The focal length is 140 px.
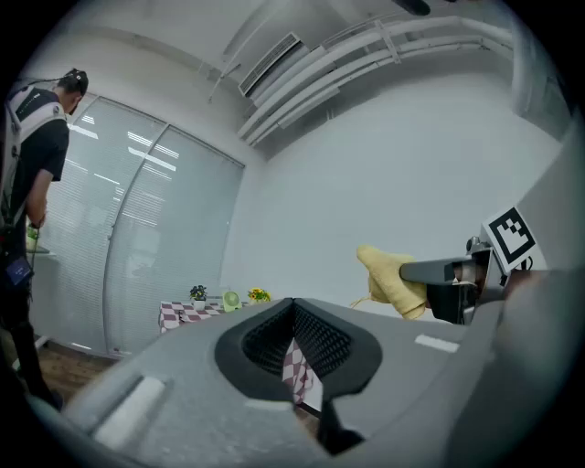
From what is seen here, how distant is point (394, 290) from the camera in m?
0.16

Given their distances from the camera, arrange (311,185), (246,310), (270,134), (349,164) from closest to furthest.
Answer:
(246,310)
(349,164)
(311,185)
(270,134)

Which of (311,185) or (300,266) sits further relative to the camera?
(311,185)

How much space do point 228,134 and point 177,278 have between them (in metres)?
1.81

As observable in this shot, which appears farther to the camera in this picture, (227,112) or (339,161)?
(227,112)

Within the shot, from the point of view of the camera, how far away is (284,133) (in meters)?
1.91

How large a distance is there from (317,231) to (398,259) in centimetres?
81.9

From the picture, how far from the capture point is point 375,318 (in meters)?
0.07

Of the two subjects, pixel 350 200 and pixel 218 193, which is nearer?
pixel 350 200

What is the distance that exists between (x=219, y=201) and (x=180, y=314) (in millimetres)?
1191

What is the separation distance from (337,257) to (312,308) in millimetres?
805

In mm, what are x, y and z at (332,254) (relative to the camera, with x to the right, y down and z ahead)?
(260, 143, 867)

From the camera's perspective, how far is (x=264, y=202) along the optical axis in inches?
62.76

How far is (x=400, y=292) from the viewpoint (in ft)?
0.50

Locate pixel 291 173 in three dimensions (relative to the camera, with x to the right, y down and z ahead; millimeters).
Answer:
(-11, -643, 1421)

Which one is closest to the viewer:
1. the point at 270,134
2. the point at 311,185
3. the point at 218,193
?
the point at 311,185

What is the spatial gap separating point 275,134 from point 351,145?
162.5 centimetres

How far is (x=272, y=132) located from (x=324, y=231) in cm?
209.1

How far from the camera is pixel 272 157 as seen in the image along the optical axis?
1.84 m

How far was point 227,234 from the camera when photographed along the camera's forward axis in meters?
1.45

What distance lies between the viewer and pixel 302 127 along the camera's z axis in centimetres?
163.4

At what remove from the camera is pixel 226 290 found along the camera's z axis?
1313mm

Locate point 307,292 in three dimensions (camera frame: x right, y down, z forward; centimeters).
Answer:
(10.7, 41.2, 90.5)
